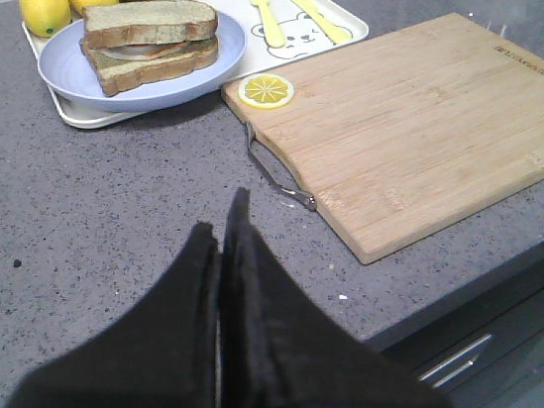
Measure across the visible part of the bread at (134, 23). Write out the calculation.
Actual size: about 13.4 cm
Edges: (85, 27), (217, 18)
Size in the image = sqrt((217 - 85)^2 + (27 - 18)^2) = 132 px
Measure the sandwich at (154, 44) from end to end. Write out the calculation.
Actual size: about 14.8 cm
Edges: (83, 52), (216, 38)
Size in the image = sqrt((216 - 83)^2 + (52 - 38)^2) = 134 px
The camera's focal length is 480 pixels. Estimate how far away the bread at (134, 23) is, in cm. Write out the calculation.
Depth = focal length * actual size / size in the image = 480 * 13.4 / 132 = 48.7 cm
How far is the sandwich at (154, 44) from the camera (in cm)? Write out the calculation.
Depth = focal length * actual size / size in the image = 480 * 14.8 / 134 = 53.0 cm
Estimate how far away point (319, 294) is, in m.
0.340
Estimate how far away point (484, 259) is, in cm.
35.8
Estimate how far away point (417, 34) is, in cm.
57.2
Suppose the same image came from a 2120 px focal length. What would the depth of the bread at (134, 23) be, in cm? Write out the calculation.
Depth = focal length * actual size / size in the image = 2120 * 13.4 / 132 = 215.2 cm
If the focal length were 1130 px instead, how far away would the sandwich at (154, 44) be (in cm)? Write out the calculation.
Depth = focal length * actual size / size in the image = 1130 * 14.8 / 134 = 124.8 cm
